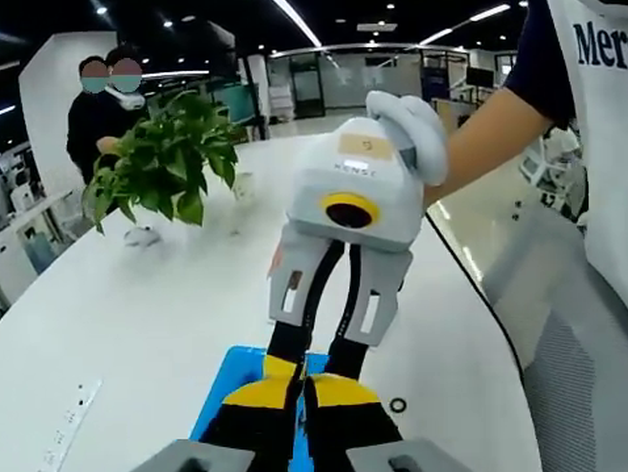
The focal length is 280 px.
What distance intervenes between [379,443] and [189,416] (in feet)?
0.98

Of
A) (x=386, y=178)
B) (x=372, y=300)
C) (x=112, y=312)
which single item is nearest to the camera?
(x=386, y=178)

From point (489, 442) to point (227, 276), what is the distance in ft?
1.58

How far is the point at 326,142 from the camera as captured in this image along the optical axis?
0.13 metres

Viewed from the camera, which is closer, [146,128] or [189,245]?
[146,128]

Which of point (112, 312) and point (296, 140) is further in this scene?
point (296, 140)

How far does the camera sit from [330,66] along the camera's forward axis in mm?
5665

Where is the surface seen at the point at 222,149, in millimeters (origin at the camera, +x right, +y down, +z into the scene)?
(-184, -180, 527)

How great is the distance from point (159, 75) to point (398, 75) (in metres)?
5.23

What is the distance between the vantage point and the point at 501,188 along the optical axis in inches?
101.44

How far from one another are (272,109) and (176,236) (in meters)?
6.47

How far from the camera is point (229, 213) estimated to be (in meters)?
0.73

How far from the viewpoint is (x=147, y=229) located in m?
0.63

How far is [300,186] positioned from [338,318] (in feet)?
0.94

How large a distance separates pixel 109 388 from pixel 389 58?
699.7 cm

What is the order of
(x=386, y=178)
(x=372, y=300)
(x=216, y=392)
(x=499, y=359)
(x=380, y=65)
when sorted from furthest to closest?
(x=380, y=65), (x=499, y=359), (x=216, y=392), (x=372, y=300), (x=386, y=178)

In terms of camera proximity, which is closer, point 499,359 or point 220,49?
point 499,359

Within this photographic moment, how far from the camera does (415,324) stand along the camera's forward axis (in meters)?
0.35

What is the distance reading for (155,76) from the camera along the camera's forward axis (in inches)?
168.16

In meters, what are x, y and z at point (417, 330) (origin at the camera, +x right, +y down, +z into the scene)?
(0.140, 0.125, 0.339)

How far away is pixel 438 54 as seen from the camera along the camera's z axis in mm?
4936

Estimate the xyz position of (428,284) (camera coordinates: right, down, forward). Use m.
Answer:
(0.186, 0.076, 0.414)

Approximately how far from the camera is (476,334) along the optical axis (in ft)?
1.03
